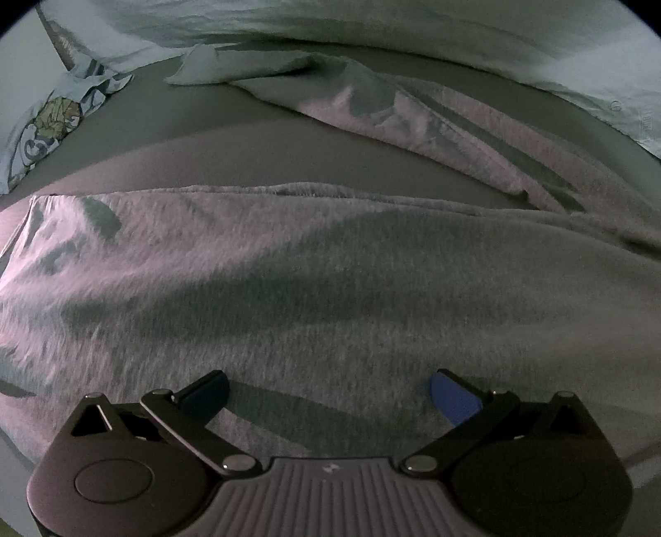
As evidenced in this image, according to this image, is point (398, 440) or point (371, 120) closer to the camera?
point (398, 440)

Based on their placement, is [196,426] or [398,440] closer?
[196,426]

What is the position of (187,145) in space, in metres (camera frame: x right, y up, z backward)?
(-0.132, 0.140, -0.244)

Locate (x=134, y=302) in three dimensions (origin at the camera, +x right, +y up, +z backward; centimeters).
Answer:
(-12.0, -0.5, -16.5)

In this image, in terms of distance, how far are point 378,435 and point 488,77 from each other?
497mm

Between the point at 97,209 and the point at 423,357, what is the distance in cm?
27.4

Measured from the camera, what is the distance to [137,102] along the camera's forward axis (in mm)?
319

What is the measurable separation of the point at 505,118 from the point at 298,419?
0.296m

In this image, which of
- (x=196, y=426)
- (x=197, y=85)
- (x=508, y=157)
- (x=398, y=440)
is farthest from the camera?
(x=197, y=85)

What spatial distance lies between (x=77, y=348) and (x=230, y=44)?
1.797 ft

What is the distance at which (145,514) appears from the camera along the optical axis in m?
0.039

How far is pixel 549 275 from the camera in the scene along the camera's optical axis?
0.558 ft

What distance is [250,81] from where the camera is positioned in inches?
11.39

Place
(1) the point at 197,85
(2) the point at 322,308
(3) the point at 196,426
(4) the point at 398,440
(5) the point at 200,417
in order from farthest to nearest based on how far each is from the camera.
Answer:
(1) the point at 197,85, (2) the point at 322,308, (4) the point at 398,440, (5) the point at 200,417, (3) the point at 196,426

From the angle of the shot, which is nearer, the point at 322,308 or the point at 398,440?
the point at 398,440

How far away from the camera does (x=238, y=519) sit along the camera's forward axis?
4.3 cm

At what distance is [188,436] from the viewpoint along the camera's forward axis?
6.8 centimetres

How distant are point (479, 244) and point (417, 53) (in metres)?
0.393

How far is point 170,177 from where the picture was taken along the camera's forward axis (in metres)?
0.223

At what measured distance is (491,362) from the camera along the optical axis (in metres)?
0.146

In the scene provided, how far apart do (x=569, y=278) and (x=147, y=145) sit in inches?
15.44

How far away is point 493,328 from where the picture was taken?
0.155 meters

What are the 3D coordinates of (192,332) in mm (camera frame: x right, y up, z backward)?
(-74, -21, -157)
